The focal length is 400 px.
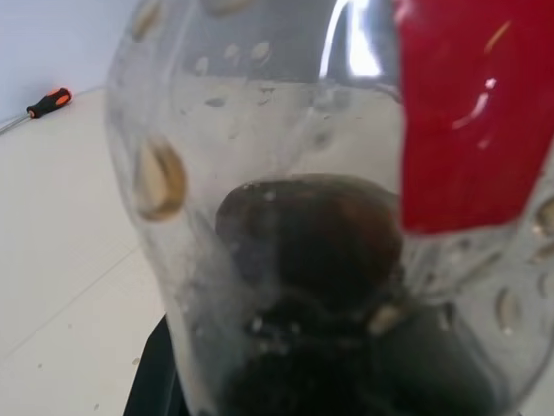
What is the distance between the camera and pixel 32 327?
0.799ft

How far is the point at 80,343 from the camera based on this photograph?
0.767ft

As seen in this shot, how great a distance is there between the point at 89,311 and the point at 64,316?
1.6 cm

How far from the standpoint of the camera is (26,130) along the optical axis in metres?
0.54

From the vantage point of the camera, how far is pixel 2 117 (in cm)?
55.2

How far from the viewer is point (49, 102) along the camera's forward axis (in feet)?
1.89

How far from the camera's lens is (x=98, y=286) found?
0.27 m

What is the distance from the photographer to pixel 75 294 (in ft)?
0.88

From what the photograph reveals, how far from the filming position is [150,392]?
62 millimetres

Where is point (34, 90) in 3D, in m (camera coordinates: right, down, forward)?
(-0.367, -0.179, 0.578)

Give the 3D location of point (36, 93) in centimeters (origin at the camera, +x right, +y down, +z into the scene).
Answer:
(-36.7, -17.5, 58.2)
